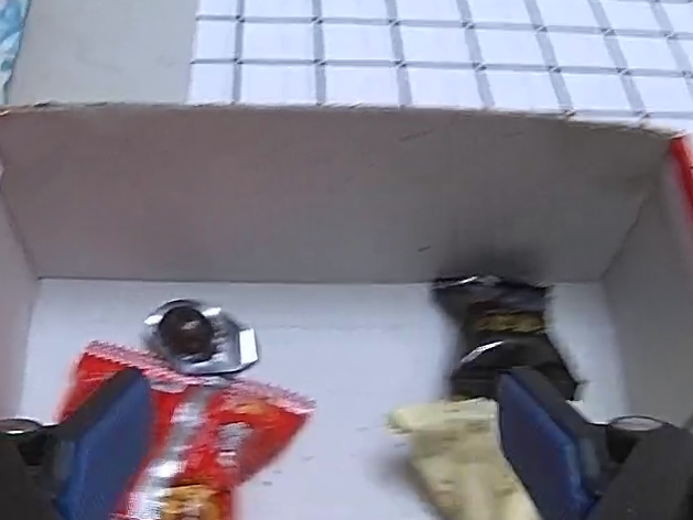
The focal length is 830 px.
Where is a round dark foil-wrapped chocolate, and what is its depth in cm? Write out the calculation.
Position in the image: (191, 329)
Edge pixels: (144, 329), (257, 348)
Span in the image = √((257 − 144)² + (348 − 329)²) = 115 px
Actual span ≈ 5.0 cm
Depth = focal length × actual span ÷ span in the image = 830 × 5.0 ÷ 115 = 36.1 cm
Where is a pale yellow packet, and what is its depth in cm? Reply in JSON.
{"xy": [464, 467], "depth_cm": 29.9}
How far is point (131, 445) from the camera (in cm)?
12.8
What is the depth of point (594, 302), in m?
0.379
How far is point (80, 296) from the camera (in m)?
0.369
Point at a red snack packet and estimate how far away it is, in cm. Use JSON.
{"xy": [188, 456], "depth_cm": 28.1}
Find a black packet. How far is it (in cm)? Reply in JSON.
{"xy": [502, 335], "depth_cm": 32.2}
